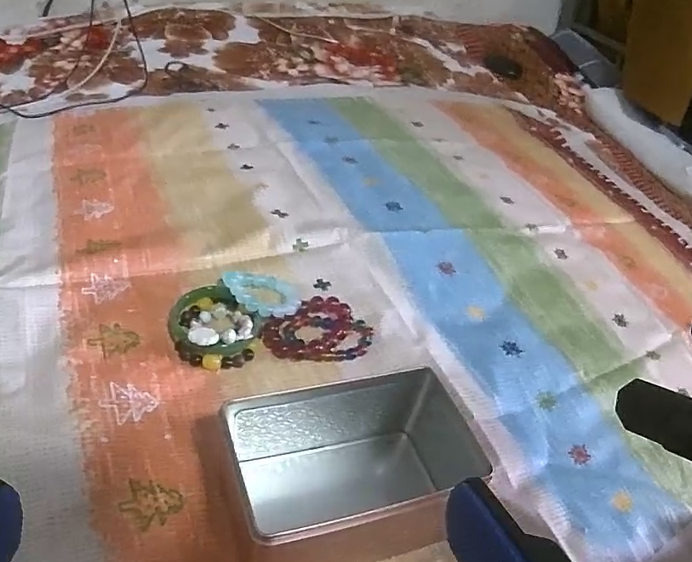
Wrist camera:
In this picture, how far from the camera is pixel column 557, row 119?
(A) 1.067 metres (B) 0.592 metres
A
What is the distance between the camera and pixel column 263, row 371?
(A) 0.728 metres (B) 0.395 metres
B
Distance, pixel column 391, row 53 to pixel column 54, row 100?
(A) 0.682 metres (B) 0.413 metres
A
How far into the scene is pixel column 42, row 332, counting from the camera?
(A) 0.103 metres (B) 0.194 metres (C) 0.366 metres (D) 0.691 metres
C
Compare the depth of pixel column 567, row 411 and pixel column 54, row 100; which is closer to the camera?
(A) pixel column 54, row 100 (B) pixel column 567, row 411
B
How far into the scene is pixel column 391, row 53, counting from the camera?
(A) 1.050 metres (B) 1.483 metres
A
